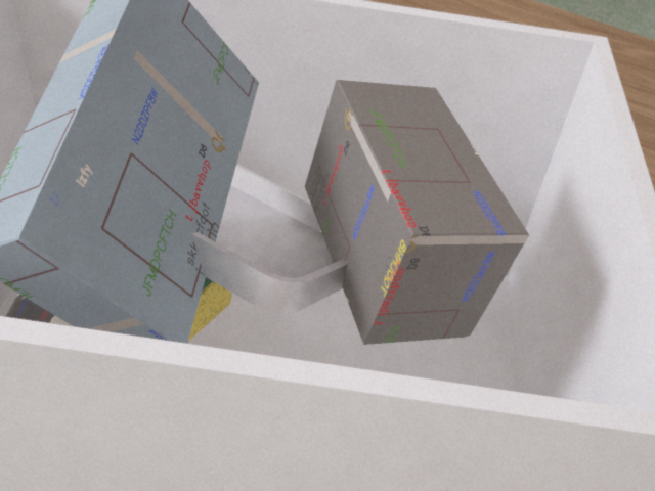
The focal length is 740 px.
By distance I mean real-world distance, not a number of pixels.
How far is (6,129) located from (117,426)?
0.303 m

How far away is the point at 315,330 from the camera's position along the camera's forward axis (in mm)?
554

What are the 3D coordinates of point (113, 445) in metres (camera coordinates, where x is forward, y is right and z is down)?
(0.304, -0.087, 0.081)

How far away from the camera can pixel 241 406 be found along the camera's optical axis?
0.896ft

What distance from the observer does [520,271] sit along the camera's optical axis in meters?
0.572

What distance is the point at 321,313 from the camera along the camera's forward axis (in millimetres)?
567

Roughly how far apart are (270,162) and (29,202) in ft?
0.940

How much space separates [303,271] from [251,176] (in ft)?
0.348

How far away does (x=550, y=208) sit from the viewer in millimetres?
510

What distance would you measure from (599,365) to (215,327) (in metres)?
0.285

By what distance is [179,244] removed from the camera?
0.349 metres

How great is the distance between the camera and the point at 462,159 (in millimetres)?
373

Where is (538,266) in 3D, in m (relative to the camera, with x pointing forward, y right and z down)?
(0.518, 0.150, 0.015)

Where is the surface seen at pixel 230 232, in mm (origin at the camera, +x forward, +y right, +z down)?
(411, -54, -7)

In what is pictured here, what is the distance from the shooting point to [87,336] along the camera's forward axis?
0.872 ft

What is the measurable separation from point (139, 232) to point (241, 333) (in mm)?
230

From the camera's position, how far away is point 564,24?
3.164 ft
